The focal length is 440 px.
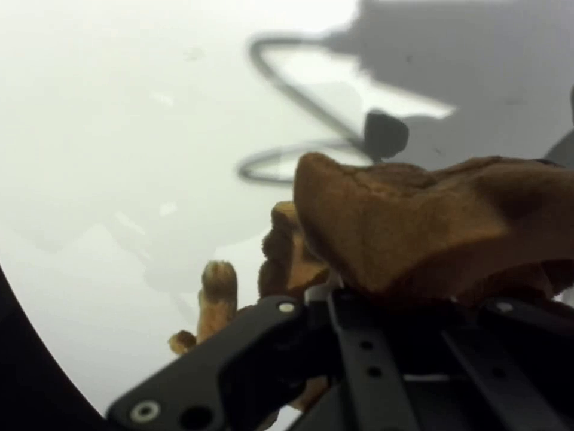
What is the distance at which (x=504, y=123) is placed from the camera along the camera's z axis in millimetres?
272

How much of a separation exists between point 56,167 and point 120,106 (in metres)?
0.084

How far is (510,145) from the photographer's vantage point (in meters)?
0.278

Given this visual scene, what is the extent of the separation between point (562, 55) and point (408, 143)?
96 millimetres

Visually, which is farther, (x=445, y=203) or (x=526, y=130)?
(x=526, y=130)

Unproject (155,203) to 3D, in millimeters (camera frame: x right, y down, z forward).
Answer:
(-105, -9, 350)

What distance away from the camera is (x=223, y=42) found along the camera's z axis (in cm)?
28.1

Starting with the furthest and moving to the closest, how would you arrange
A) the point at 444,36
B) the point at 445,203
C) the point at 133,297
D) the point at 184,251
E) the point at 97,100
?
the point at 133,297 → the point at 184,251 → the point at 97,100 → the point at 444,36 → the point at 445,203

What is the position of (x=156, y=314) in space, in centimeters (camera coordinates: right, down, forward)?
(-12.2, 9.3, 41.0)

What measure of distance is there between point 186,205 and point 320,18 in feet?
0.554

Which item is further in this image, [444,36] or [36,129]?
[36,129]

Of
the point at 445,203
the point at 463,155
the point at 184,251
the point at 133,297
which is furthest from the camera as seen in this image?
the point at 133,297

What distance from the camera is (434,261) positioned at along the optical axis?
114 millimetres

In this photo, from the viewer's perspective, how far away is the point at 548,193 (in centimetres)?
11.0

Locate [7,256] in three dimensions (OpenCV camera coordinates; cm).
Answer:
(-26.3, 3.9, 41.2)

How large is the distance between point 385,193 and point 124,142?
25.8cm

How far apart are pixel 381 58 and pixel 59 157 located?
10.06 inches

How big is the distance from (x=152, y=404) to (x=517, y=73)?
0.265m

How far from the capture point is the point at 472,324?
0.354 ft

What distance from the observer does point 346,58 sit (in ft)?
0.889

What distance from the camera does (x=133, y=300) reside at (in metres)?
0.407

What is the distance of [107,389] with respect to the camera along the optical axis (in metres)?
0.484

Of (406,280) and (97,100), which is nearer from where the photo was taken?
(406,280)
